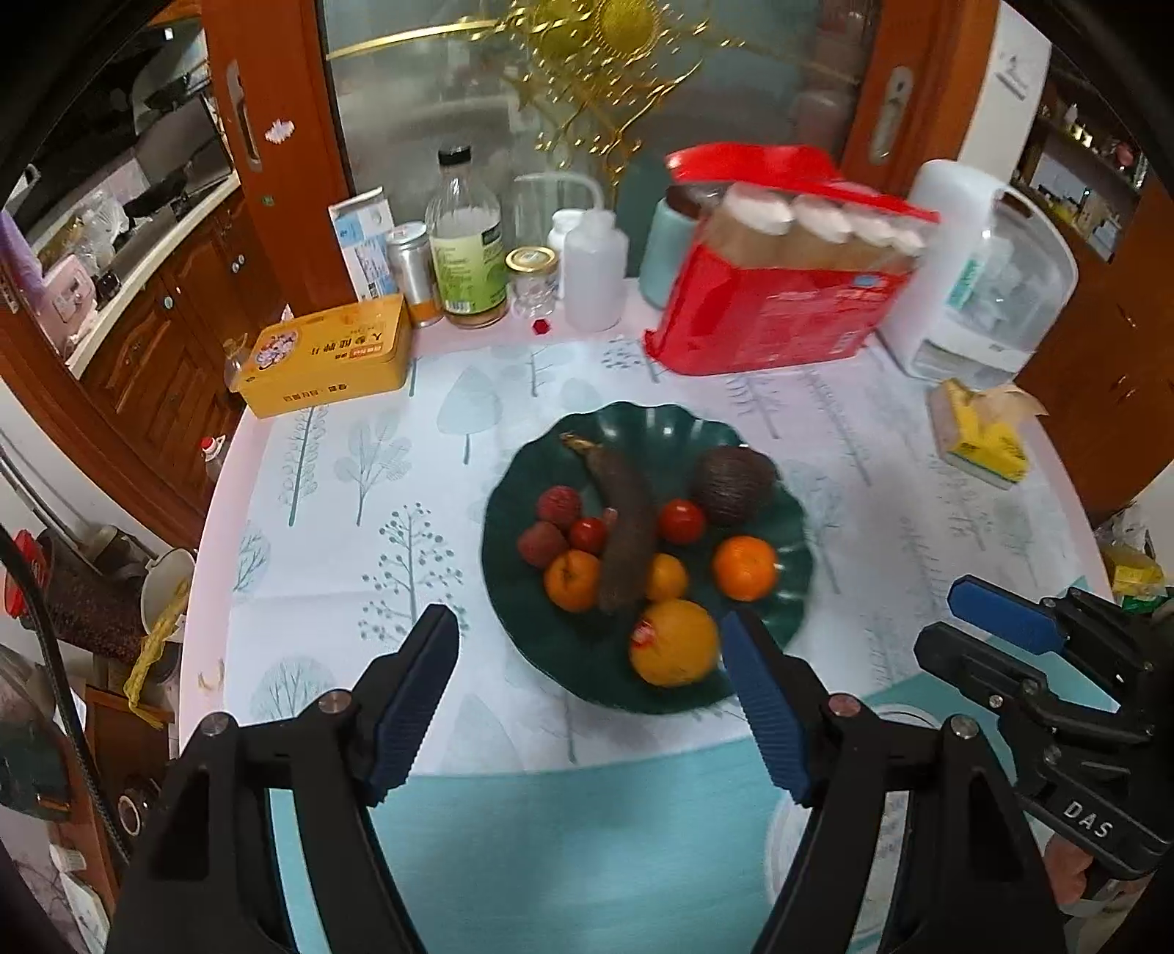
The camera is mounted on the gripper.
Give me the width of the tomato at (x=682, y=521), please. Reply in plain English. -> That'd be about 3.3 centimetres.
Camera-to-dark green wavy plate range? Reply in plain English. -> 28.4 centimetres or so.
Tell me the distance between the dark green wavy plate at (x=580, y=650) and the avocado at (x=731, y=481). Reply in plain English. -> I get 15.4 centimetres.
